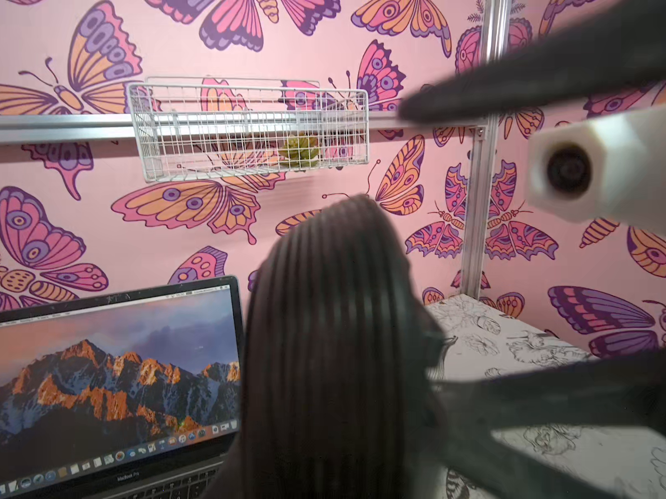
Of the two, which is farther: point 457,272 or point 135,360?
point 457,272

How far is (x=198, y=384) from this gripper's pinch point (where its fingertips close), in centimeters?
32.1

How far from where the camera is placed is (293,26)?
1.532 feet

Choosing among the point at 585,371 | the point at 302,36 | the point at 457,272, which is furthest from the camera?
the point at 457,272

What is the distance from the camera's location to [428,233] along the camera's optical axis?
69.0 centimetres

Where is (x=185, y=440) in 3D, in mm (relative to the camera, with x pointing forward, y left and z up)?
(338, 183, -221)

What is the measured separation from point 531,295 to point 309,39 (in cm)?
67.7

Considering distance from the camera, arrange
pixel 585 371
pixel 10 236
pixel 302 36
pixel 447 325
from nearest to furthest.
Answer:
1. pixel 585 371
2. pixel 10 236
3. pixel 302 36
4. pixel 447 325

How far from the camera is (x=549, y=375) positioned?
0.079 metres

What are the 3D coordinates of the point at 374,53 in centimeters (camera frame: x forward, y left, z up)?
(53.7, -7.7, 35.2)

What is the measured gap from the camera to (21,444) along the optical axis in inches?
11.36

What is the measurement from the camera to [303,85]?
495 mm

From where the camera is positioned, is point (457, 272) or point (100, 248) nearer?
point (100, 248)

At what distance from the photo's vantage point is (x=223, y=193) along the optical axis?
0.473m

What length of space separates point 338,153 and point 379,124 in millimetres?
97

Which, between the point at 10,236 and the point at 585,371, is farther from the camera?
the point at 10,236

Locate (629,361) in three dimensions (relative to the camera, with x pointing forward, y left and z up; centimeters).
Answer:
(8.0, -7.8, -2.8)

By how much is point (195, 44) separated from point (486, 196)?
671 millimetres

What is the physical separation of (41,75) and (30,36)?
0.137 feet

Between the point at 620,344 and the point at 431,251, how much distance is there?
1.153 ft

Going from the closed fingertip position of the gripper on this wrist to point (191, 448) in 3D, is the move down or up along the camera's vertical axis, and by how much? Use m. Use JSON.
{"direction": "down", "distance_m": 0.182}

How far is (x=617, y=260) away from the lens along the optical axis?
1.675ft

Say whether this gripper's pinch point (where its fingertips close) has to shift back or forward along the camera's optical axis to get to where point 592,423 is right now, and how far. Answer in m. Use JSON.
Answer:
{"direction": "back", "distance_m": 0.021}

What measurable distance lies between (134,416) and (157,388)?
37mm

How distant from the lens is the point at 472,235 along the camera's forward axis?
2.391 ft

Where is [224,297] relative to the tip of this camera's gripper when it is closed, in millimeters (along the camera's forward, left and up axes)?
(270, 139, -11)

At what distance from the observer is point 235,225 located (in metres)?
0.494
